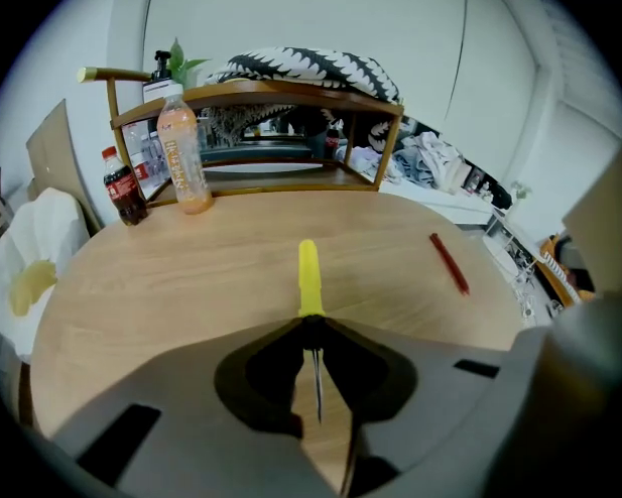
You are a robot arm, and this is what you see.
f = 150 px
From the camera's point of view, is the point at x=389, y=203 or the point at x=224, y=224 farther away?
The point at x=389, y=203
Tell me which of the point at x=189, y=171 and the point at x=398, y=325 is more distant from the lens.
The point at x=189, y=171
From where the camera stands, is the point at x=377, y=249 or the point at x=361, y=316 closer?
The point at x=361, y=316
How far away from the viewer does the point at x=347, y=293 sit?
170 mm
